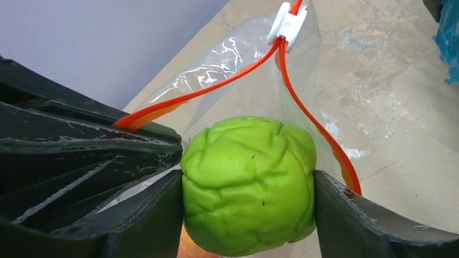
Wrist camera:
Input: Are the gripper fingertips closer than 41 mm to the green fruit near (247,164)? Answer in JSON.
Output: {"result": true}
